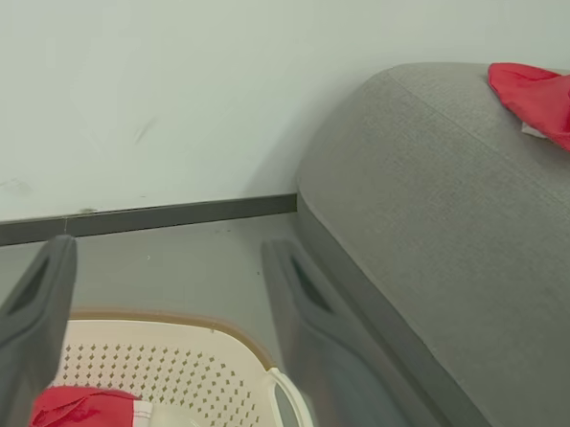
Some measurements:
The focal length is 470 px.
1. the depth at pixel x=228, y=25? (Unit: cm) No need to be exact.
Estimated at 56 cm.
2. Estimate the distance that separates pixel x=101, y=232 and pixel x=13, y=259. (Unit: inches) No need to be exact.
My estimate is 5 in.
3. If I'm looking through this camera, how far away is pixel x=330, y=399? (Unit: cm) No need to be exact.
The camera is 8 cm from pixel x=330, y=399.
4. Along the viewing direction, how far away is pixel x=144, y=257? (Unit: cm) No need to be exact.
Looks like 69 cm.
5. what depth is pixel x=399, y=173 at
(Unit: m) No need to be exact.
Somewhere near 0.61 m.
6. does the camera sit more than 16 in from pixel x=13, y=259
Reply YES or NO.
YES
